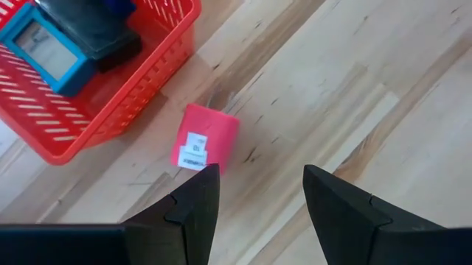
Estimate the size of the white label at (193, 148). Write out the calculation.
Physical size ~ 2.0 cm
Edges: (191, 169), (195, 133)
Apparent size = sqrt((195 - 191)**2 + (169 - 133)**2) = 36 px
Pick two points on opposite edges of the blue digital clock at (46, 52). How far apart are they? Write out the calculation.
Physical size ~ 3.1 cm
Edges: (33, 67), (63, 35)
Apparent size = sqrt((63 - 33)**2 + (67 - 35)**2) = 44 px
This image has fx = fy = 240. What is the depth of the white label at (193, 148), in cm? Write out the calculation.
Distance = focal length * physical size / apparent size = 240 * 2.0 / 36 = 13.3 cm
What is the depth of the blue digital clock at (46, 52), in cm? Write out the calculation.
Distance = focal length * physical size / apparent size = 240 * 3.1 / 44 = 16.9 cm
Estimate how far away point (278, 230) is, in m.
0.163
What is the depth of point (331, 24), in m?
0.171
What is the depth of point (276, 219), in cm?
16.4
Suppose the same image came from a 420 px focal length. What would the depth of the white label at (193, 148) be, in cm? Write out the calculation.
Distance = focal length * physical size / apparent size = 420 * 2.0 / 36 = 23.3 cm
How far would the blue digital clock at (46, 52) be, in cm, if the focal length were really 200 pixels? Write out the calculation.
Distance = focal length * physical size / apparent size = 200 * 3.1 / 44 = 14.1 cm
